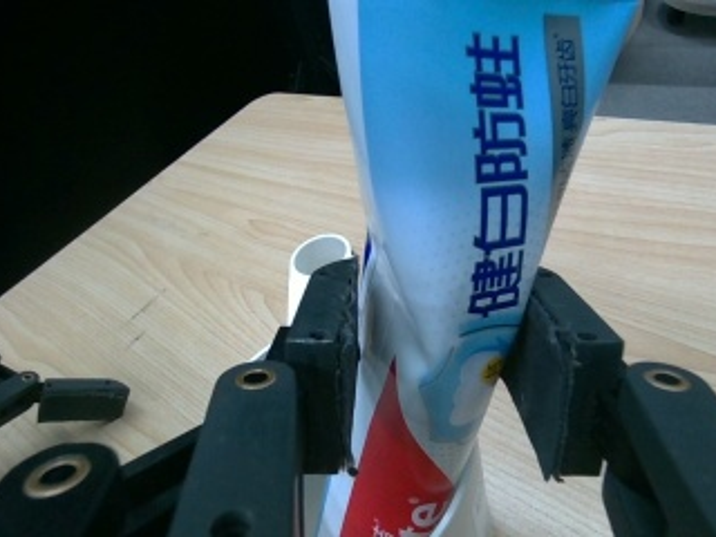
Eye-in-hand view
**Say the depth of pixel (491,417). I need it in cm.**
21.6 centimetres from the camera.

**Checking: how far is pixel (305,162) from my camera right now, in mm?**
419 millimetres or so.

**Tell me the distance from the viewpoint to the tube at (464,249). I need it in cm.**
Looks like 6.9 centimetres.

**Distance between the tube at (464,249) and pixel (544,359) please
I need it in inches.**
About 0.9 inches.

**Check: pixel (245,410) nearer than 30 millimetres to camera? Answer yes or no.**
no

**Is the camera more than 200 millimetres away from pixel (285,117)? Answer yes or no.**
yes

